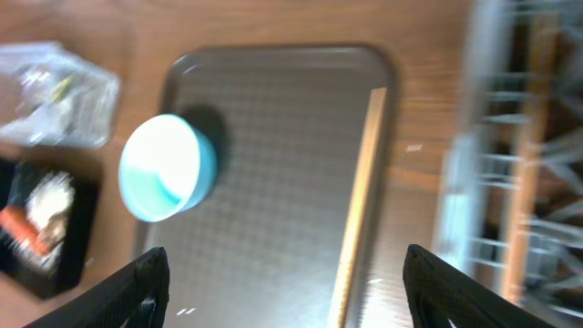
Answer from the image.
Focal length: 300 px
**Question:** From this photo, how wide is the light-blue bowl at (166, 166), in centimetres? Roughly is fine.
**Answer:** Approximately 13 centimetres

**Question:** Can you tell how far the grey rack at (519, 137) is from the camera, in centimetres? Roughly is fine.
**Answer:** Approximately 23 centimetres

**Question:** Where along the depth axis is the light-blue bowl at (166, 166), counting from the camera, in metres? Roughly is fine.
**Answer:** Approximately 0.40 metres

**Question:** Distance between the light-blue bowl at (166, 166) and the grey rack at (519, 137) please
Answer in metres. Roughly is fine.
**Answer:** Approximately 0.38 metres

